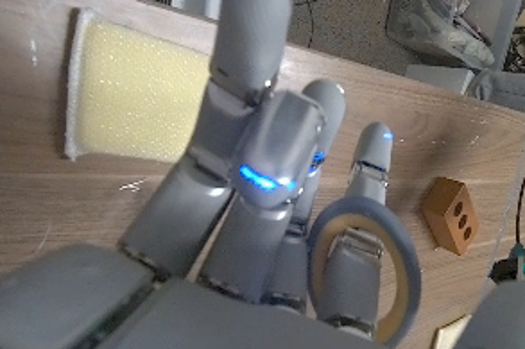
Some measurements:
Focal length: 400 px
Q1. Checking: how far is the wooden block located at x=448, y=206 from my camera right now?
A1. roughly 20.6 inches

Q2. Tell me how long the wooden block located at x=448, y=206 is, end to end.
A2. roughly 4.4 inches

